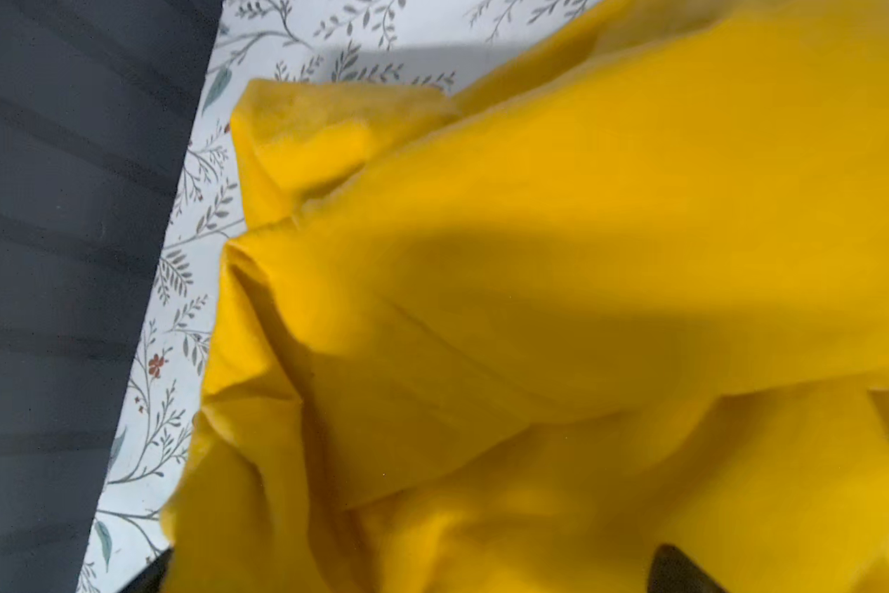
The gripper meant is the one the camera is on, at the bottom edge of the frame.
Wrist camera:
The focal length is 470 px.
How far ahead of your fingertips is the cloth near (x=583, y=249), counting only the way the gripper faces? About 3.5 cm along the axis.
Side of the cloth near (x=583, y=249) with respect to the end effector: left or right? Confirmed: right.
